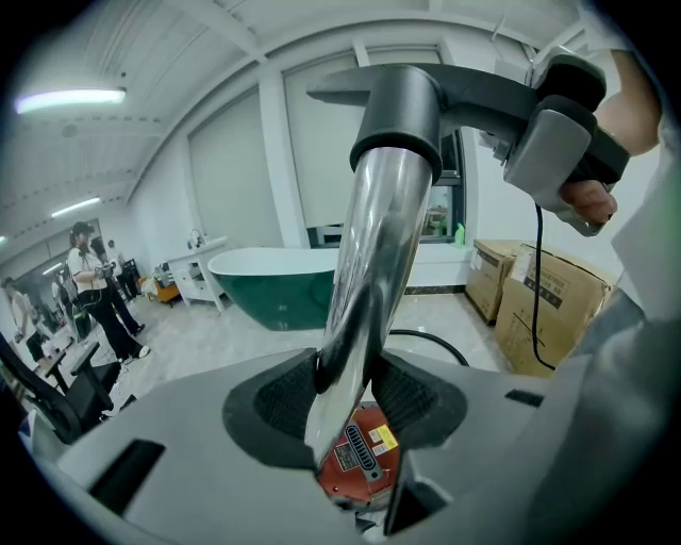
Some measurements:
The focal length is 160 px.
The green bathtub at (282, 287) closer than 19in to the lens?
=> no
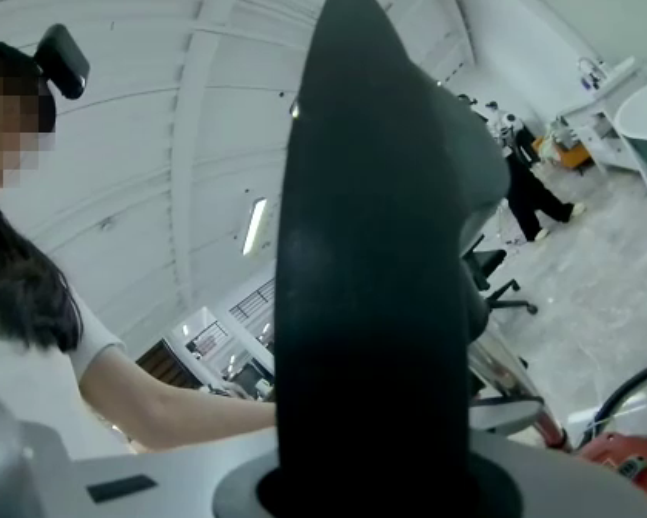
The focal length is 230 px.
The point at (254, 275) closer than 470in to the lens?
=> yes
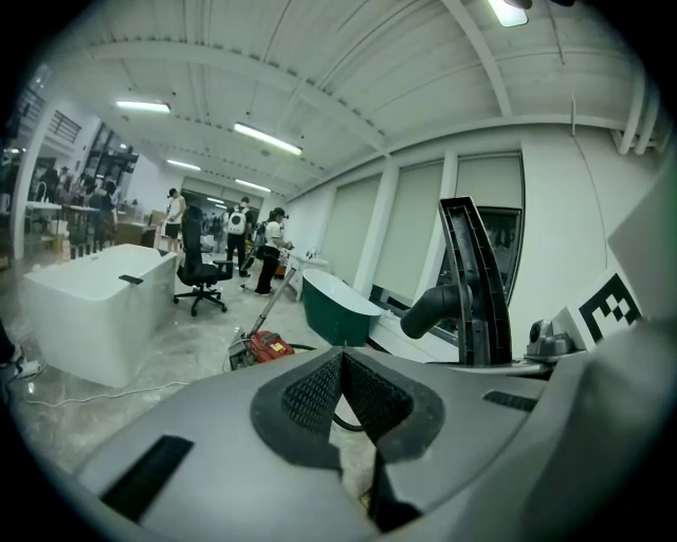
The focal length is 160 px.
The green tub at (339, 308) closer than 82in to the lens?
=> yes
